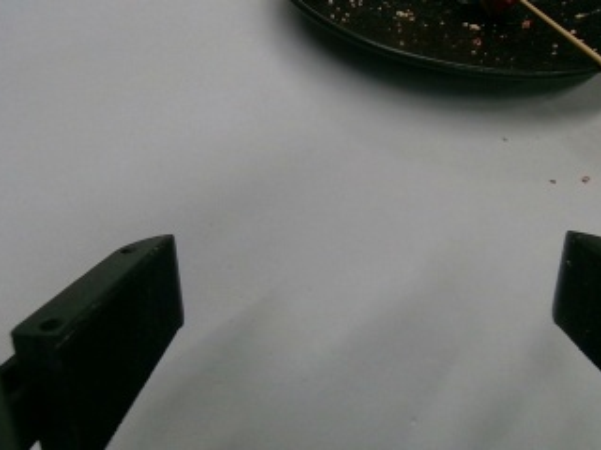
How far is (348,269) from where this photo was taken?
0.133 m

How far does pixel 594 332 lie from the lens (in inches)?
3.04

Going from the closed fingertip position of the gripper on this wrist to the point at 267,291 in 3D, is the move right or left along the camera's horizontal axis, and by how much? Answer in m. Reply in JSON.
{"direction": "left", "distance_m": 0.027}

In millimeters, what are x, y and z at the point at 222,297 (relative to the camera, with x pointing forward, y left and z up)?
(128, 24, -22)

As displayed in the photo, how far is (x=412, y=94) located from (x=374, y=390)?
0.132 meters

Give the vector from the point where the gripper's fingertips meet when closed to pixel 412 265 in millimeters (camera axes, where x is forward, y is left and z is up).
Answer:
(21, -21, -6)

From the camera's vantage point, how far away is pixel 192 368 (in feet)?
0.379

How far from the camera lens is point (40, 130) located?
170 millimetres

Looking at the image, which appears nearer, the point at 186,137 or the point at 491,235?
the point at 491,235

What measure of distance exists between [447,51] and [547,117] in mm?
54

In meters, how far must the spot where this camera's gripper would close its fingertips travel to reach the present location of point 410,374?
0.038

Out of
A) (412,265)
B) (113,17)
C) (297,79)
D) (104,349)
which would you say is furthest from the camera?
(113,17)

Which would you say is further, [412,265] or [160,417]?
[412,265]

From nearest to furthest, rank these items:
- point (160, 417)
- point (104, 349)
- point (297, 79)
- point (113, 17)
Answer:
point (104, 349) < point (160, 417) < point (297, 79) < point (113, 17)

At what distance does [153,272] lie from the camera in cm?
8.0

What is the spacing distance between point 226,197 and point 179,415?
7.3 centimetres

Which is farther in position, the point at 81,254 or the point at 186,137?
the point at 186,137

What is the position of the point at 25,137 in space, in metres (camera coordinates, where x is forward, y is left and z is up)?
(0.167, 0.109, 0.035)

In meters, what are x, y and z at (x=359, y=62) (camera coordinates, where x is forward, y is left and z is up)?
(0.198, -0.029, 0.080)

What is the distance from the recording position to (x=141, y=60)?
0.649 ft

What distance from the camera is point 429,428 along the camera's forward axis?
0.105 meters

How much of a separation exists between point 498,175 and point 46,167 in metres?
0.173

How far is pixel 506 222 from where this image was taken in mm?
143

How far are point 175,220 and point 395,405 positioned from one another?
0.093m

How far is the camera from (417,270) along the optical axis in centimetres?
13.2

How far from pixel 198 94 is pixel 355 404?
0.468 feet

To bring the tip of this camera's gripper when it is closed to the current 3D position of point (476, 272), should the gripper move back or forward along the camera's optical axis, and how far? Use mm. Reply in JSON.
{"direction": "forward", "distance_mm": 19}
